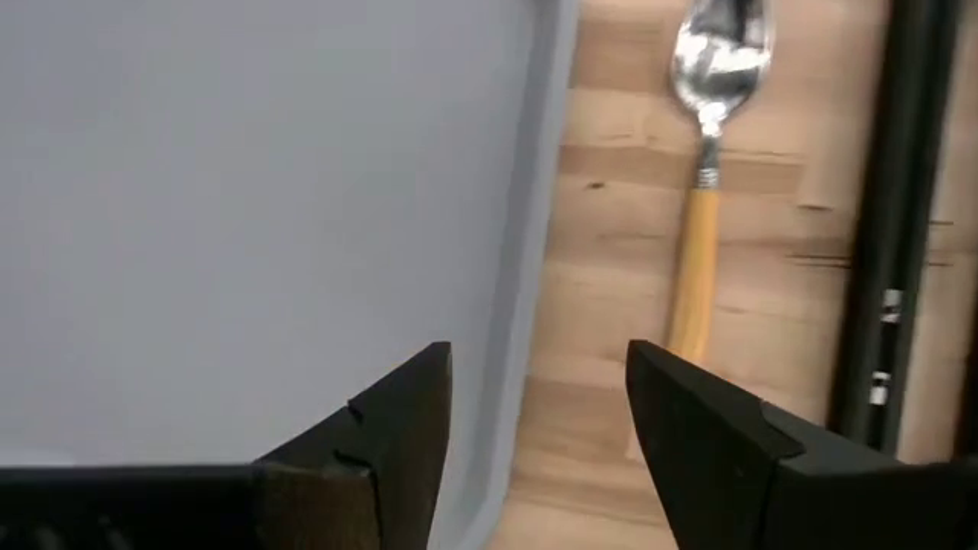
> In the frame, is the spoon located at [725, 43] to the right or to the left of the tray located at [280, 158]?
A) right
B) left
A
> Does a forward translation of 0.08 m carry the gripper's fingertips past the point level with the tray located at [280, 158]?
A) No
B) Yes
A
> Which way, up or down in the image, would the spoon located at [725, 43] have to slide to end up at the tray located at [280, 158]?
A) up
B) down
B
